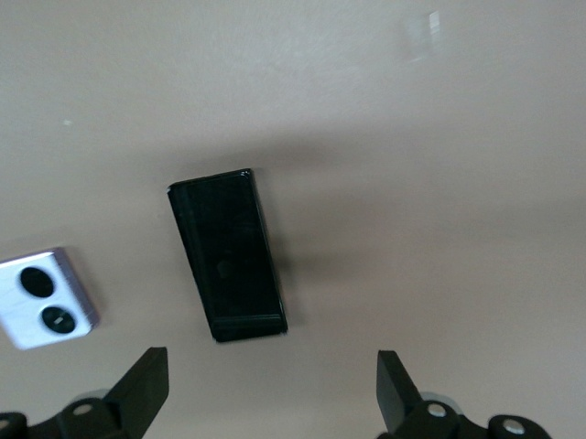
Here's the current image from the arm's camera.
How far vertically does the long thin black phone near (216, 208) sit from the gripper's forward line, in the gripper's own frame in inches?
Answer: Up 2.5 in
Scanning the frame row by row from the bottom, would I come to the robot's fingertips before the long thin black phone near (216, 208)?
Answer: Yes
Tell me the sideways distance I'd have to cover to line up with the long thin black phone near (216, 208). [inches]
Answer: Left 2.2 in
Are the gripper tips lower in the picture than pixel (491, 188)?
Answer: Yes
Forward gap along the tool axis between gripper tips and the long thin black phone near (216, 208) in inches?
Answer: About 5.4 in
